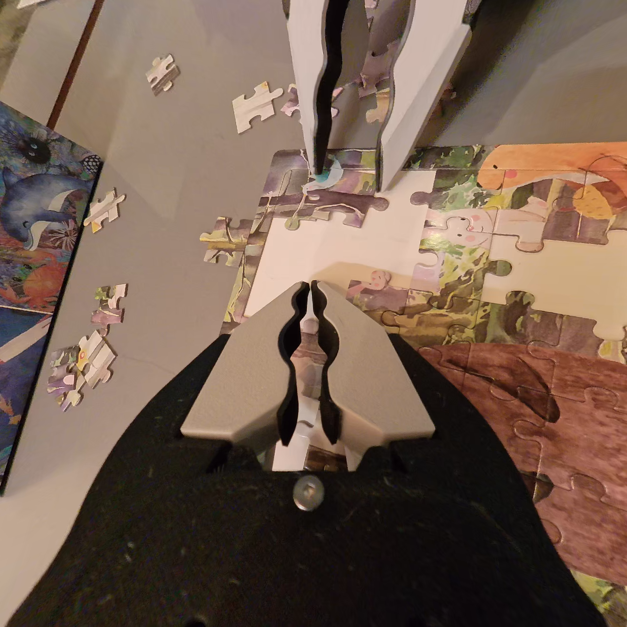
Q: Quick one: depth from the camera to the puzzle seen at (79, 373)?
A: 0.204 m
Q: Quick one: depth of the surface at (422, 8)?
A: 0.097 m
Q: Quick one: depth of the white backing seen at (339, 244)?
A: 0.154 m
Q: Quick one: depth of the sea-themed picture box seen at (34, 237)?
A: 0.216 m
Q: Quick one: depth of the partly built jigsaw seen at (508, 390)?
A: 0.115 m
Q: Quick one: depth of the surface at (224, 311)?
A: 0.172 m
